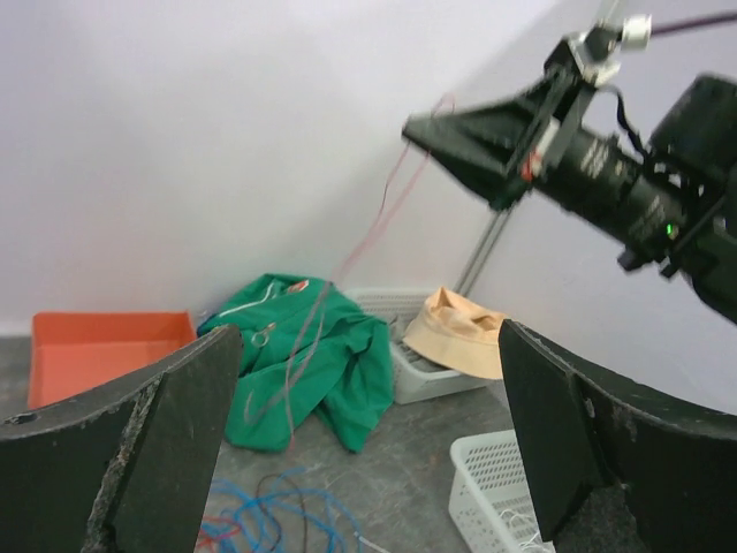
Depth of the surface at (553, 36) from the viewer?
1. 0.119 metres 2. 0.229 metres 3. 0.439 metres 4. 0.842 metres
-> 4
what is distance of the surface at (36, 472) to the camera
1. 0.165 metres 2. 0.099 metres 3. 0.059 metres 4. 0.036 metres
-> 3
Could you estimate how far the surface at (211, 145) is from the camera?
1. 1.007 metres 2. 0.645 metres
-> 2
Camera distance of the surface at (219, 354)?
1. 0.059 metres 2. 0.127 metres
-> 2
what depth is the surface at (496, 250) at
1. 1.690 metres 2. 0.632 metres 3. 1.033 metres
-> 3
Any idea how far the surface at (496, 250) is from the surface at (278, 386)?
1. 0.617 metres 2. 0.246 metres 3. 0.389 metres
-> 1
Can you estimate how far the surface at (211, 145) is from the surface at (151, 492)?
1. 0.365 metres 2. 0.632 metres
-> 2
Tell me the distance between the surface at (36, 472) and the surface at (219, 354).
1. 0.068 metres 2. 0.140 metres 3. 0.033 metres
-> 1
